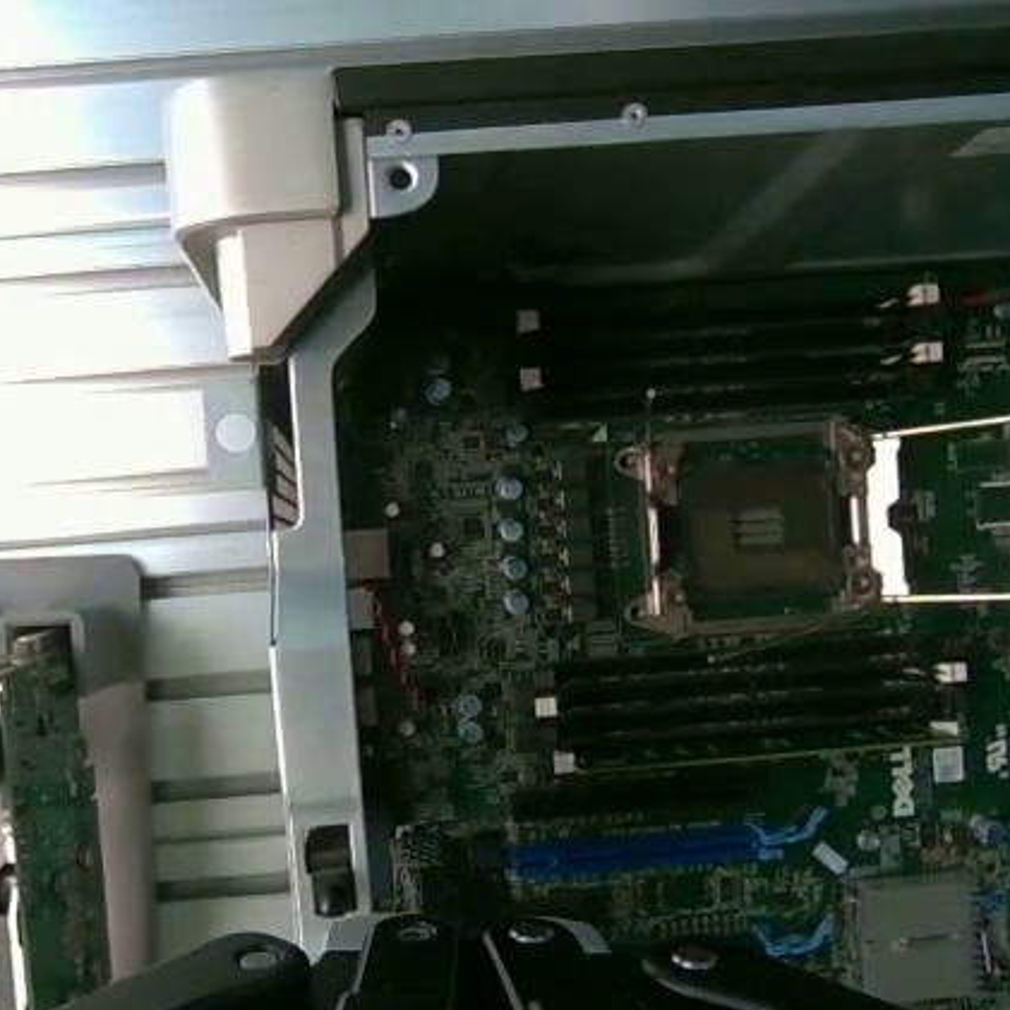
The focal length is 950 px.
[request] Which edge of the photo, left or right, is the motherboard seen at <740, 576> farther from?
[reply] left
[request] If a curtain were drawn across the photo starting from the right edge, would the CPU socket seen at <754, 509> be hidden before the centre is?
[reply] yes
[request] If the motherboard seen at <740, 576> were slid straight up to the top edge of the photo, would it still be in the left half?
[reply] no
